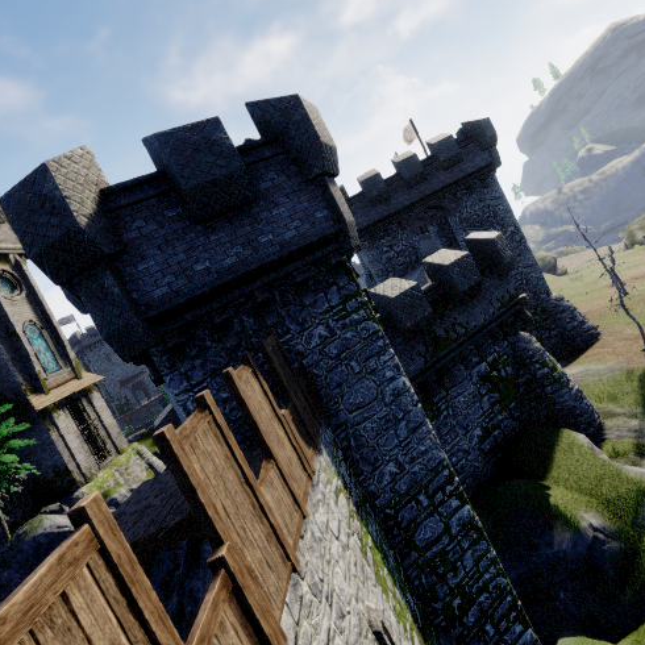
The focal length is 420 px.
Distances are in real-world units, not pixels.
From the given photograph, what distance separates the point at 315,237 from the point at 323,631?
6977 millimetres

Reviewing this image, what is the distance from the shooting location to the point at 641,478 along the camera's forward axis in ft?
47.1

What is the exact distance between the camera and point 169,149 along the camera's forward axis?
788 cm

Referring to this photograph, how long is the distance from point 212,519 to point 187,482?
15.1 inches

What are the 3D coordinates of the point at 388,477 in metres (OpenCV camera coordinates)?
(1.59, 3.60, 10.26)

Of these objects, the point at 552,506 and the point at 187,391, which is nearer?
the point at 187,391

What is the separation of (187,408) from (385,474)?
190 inches

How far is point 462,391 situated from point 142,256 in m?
14.1

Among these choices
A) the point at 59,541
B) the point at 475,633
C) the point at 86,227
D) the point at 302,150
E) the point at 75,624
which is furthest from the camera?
the point at 59,541

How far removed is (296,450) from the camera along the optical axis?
6634 millimetres

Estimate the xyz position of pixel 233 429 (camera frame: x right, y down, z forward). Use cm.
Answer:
(-182, 216, 895)

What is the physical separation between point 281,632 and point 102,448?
3177 cm

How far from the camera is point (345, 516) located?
301 inches

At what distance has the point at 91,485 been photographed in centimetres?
2836

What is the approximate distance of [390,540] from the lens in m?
10.1

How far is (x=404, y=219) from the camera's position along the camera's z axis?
27.2 metres

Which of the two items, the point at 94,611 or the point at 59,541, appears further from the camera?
the point at 59,541

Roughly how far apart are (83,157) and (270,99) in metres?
4.09

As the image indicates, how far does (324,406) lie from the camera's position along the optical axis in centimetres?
969

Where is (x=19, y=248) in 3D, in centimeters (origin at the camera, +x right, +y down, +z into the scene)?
(-2208, -557, 3095)

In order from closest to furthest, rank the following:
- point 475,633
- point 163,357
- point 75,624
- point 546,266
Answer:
1. point 75,624
2. point 163,357
3. point 475,633
4. point 546,266

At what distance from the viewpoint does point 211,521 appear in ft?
12.3

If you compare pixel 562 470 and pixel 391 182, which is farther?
pixel 391 182
